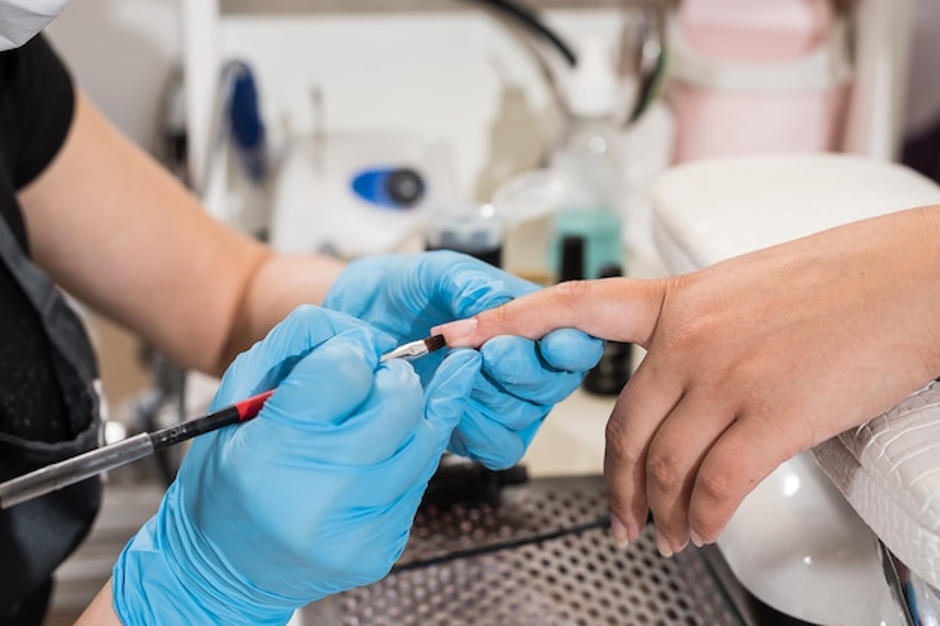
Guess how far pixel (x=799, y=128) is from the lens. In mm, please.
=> 1166 millimeters
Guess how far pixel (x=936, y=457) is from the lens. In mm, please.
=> 642 millimeters
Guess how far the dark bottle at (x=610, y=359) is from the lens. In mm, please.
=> 975 millimeters
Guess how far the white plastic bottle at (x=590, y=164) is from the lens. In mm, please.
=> 1149 millimeters
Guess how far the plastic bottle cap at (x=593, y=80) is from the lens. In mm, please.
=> 1116 millimeters
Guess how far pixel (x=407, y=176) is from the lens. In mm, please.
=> 1154 millimeters
